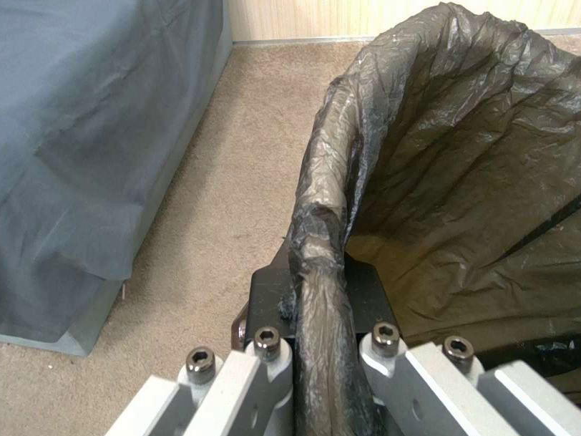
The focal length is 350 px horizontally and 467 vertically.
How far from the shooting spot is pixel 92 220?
0.40m

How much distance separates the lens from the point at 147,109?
0.52 m

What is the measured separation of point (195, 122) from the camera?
75.2 cm

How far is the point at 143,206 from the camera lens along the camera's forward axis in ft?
1.67

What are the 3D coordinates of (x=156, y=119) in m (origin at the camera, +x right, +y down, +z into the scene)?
(-0.207, -0.114, 0.540)

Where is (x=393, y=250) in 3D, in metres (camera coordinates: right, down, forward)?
(0.066, 0.016, 0.228)

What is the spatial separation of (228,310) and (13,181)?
0.974ft

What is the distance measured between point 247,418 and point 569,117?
0.20m

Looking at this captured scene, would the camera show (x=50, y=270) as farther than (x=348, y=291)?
Yes

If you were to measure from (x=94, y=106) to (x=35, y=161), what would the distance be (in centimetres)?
9.3

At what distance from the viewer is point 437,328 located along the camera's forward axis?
8.73 inches

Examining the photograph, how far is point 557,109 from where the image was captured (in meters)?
0.18

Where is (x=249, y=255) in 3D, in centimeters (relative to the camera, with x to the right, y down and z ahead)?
(-6.8, 4.7, 58.4)

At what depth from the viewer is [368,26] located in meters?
0.93

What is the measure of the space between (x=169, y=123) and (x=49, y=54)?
19.3 cm

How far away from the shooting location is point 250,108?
81.9cm

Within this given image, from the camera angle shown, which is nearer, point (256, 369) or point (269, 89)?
point (256, 369)

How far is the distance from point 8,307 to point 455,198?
0.43 metres

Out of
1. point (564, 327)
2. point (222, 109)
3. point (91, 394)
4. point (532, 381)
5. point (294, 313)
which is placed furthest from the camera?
point (222, 109)

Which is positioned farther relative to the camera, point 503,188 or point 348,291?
point 503,188

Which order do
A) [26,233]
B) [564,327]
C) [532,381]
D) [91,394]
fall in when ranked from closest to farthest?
1. [532,381]
2. [564,327]
3. [26,233]
4. [91,394]

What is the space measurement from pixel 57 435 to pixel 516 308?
52.6 cm

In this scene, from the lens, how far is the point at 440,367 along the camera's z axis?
0.08 meters
